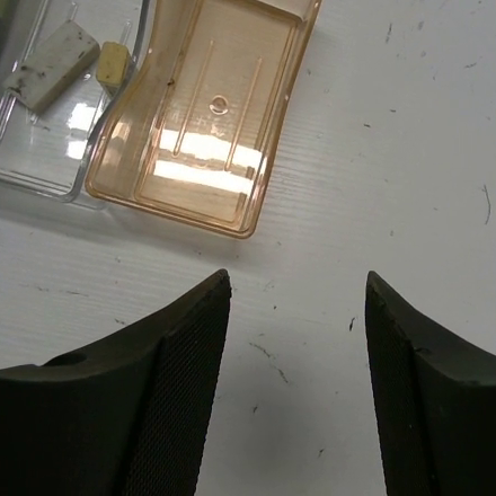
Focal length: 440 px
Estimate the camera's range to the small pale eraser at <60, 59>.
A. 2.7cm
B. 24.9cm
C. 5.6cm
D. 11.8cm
B
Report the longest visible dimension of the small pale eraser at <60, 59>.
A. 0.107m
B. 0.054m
B
